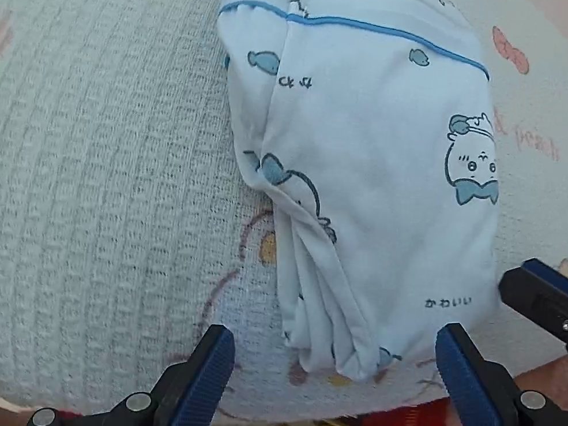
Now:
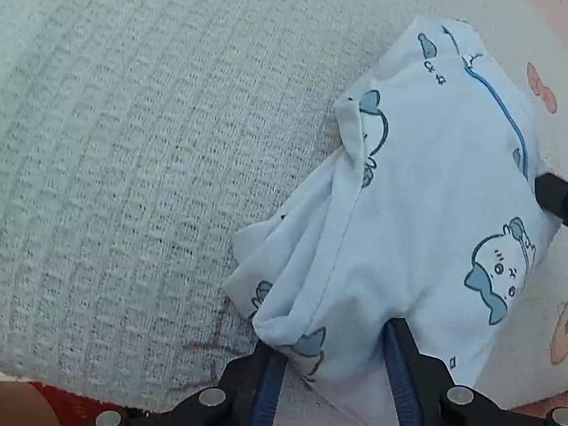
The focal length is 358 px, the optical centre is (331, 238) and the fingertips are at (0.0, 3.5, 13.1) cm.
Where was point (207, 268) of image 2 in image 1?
[182, 285]
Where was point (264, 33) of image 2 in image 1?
[204, 47]
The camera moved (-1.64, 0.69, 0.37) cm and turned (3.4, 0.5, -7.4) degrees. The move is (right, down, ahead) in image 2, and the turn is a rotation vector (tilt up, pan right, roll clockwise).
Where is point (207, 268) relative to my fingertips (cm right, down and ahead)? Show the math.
Same point in image 1: (182, 285)
Lens distortion: too large to triangulate
Depth ≈ 11.8 cm
Right of the camera ≈ -4.3 cm
Down from the camera ≈ 1.0 cm
Offset = (right, down, depth) - fingertips = (-4.3, 1.0, 11.8) - (0.0, 3.5, 13.1) = (-4.3, -2.5, -1.3) cm
Between the fingers? no
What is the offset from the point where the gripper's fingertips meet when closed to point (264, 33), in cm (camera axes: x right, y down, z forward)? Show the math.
Same point in image 1: (204, 47)
Lens distortion: too large to triangulate
Depth ≈ 13.2 cm
Right of the camera ≈ -2.9 cm
Down from the camera ≈ -8.7 cm
Offset = (right, down, depth) - fingertips = (-2.9, -8.7, 13.2) - (0.0, 3.5, 13.1) = (-2.9, -12.2, 0.1) cm
Between the fingers? no
